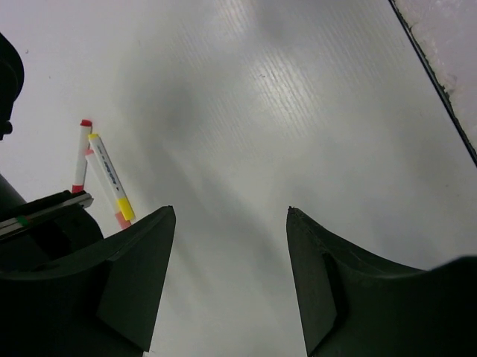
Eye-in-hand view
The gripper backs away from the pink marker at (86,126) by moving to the right.
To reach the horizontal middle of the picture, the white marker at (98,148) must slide right.
